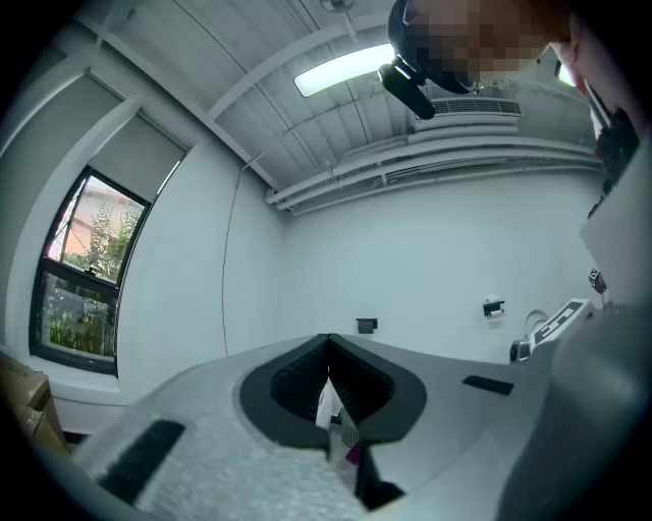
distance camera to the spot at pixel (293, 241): 2.10 metres
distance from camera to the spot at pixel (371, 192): 1.73 metres
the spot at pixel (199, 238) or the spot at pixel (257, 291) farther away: the spot at pixel (257, 291)
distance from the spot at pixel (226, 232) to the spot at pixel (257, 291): 0.71 metres
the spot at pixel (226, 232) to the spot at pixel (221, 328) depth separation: 0.22 metres
